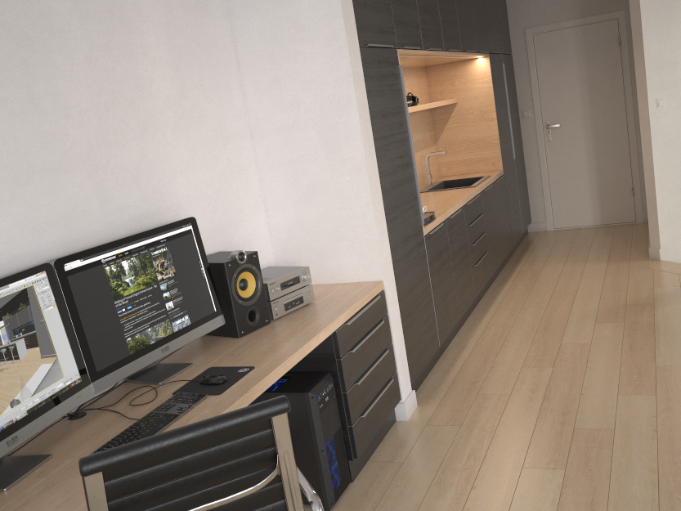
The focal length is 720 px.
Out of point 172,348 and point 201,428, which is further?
point 172,348

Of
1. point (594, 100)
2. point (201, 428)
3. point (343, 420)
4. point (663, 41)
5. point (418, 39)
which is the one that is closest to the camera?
point (201, 428)

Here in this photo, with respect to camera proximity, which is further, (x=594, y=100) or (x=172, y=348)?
(x=594, y=100)

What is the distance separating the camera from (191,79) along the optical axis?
10.7 ft

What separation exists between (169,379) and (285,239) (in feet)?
4.18

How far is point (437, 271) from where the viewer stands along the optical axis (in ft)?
14.7

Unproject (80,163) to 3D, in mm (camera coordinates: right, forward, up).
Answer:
(-929, 2615, 331)

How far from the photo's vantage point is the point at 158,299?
2717 millimetres

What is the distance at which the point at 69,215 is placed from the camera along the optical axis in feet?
8.37

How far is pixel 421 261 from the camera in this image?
4197 millimetres

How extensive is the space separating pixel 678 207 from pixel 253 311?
4258 millimetres

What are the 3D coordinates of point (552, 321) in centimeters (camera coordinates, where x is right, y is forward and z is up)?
(143, 487, -45)

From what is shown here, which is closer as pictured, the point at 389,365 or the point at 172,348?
the point at 172,348

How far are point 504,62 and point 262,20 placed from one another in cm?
412

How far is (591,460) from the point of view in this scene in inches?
121

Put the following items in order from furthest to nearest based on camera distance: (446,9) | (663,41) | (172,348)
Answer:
(663,41) > (446,9) > (172,348)

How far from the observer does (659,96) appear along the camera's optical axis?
5.68 meters

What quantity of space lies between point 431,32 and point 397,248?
171cm

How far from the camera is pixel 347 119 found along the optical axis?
3486mm

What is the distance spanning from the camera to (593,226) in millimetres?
7585

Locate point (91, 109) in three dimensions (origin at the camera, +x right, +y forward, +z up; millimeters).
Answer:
(-915, 2680, 538)

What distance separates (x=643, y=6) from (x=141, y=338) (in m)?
4.77

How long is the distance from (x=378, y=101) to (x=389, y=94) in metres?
0.20
